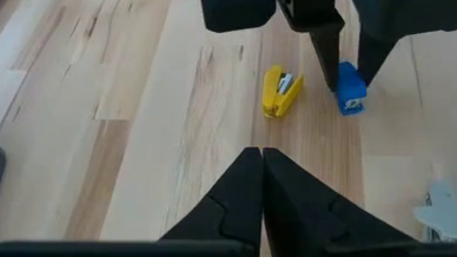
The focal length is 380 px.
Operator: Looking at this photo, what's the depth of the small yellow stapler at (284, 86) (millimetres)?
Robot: approximately 290 millimetres
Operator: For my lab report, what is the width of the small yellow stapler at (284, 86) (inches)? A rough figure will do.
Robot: approximately 1 inch
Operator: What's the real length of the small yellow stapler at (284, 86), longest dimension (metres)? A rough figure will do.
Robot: approximately 0.04 metres
